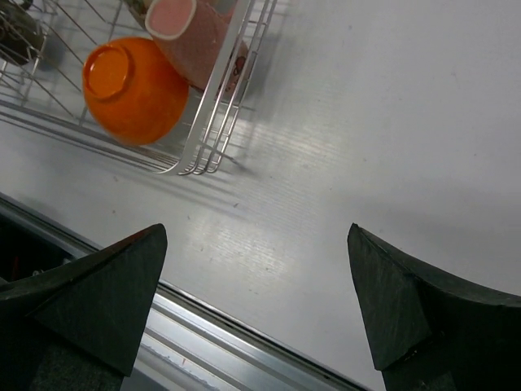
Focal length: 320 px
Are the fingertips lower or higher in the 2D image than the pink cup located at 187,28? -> In the 2D image, the fingertips appear lower than the pink cup located at 187,28.
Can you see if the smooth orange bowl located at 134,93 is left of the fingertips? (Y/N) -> Y.
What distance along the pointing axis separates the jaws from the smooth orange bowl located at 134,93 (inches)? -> The smooth orange bowl located at 134,93 is 7.3 inches ahead.
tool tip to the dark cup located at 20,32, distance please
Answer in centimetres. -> roughly 44.1 centimetres
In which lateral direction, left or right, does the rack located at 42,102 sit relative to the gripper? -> Left!
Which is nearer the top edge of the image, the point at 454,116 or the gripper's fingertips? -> The point at 454,116 is nearer the top of the image than the gripper's fingertips.
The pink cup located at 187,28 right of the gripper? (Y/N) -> N.
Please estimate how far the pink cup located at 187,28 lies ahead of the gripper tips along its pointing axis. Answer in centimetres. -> 17.3 centimetres from the fingertips.
